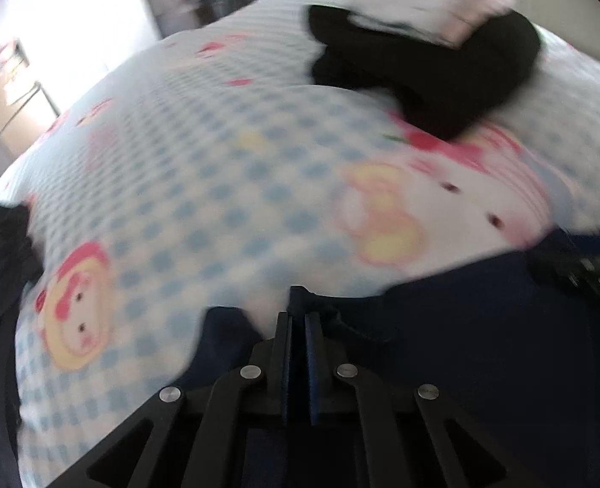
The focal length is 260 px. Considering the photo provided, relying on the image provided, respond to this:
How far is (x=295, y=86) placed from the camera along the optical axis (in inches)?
9.57

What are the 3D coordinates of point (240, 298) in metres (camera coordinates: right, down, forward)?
(-0.031, 0.028, 0.132)

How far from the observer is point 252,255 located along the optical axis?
5.74 inches

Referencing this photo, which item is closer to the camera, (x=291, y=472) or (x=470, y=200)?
(x=291, y=472)

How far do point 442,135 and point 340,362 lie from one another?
0.196m

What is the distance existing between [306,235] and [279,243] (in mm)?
16

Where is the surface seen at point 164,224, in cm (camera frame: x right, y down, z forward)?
(-9.8, -1.5, 17.2)

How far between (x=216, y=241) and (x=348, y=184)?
0.090m

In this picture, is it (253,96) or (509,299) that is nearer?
(509,299)

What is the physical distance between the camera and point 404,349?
0.103m

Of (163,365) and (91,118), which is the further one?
(91,118)

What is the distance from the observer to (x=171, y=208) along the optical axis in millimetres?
180

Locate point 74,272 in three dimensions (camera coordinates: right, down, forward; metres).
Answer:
(-0.196, 0.023, 0.165)

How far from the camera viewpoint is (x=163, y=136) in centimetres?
24.6

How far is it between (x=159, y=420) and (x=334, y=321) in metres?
0.079

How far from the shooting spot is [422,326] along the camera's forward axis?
4.20 inches

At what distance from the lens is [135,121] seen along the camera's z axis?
0.981 ft

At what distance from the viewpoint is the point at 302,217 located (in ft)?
0.507

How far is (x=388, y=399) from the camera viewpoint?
6.1 cm

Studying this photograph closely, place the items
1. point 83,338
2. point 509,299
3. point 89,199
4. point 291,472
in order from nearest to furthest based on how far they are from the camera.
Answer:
point 291,472 < point 509,299 < point 83,338 < point 89,199

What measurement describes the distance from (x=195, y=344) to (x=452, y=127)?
24.0cm

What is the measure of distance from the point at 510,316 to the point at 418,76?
0.184 m

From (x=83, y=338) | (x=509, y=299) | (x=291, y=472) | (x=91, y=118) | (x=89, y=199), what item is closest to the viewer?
(x=291, y=472)
